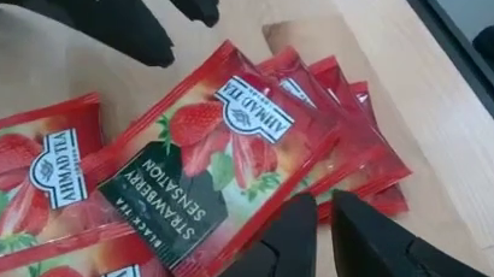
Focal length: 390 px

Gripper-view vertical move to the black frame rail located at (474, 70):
up
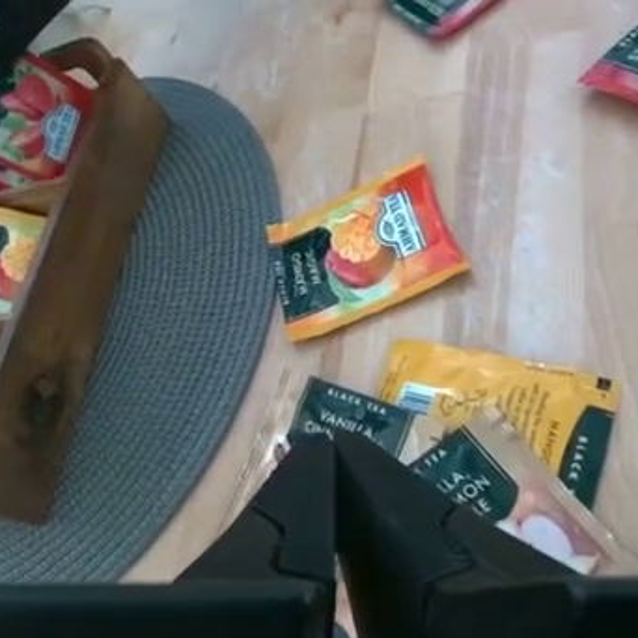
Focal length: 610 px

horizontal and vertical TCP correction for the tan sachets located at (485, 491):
54 mm to the right, then 47 mm down
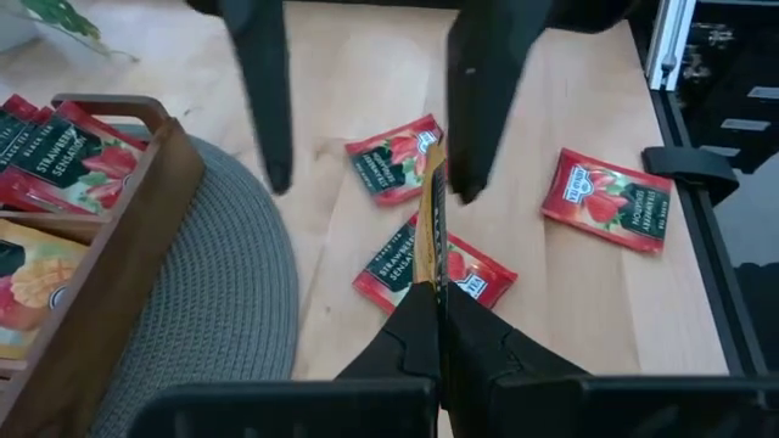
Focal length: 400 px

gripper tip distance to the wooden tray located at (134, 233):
199 mm
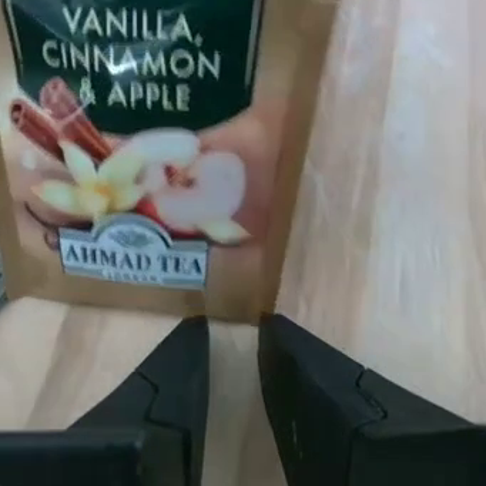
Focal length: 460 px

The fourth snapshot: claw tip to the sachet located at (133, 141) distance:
53 mm
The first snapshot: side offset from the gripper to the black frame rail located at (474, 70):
91 mm to the right
